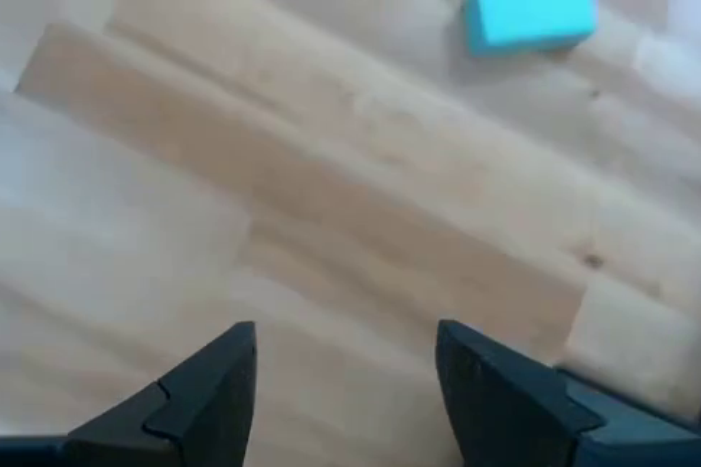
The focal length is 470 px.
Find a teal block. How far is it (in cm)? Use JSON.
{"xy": [530, 22], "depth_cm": 22.7}
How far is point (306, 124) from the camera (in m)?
0.224
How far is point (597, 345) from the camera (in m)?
0.243
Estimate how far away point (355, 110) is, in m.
0.229
